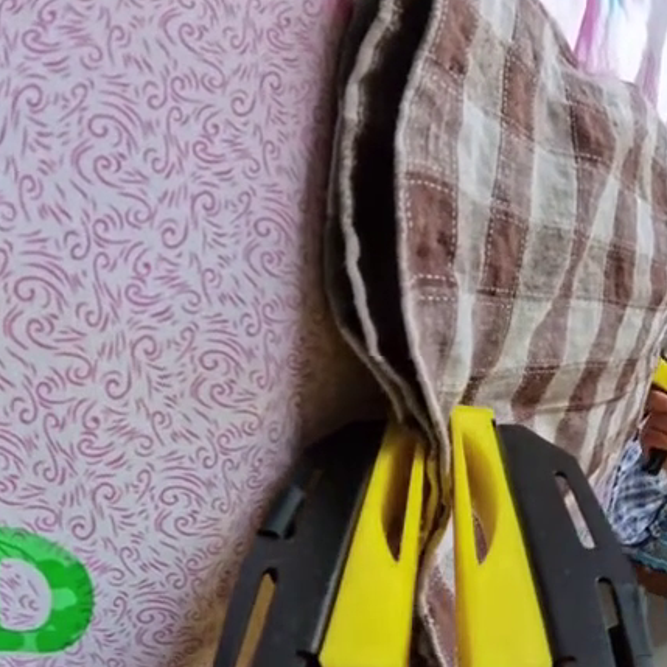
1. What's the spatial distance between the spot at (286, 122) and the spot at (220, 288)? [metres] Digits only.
0.056
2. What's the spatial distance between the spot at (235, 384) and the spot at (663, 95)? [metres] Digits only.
0.589
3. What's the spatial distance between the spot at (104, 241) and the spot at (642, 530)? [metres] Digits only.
1.408
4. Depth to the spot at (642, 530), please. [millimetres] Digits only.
968
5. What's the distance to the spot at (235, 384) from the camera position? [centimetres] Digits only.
13.8
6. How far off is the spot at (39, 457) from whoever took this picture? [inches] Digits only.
4.1
